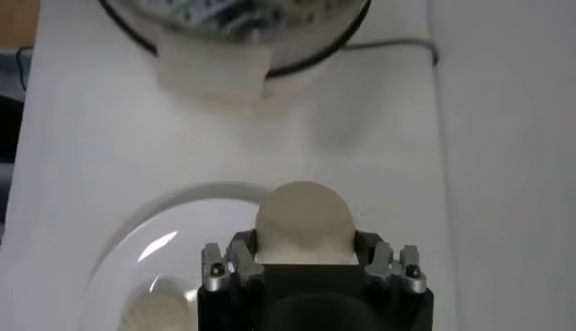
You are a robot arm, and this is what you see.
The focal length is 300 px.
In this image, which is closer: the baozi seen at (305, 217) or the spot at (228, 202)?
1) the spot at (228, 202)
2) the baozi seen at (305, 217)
2
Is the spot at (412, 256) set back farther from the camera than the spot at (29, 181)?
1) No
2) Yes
1
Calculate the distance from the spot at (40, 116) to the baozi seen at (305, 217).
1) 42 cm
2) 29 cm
1
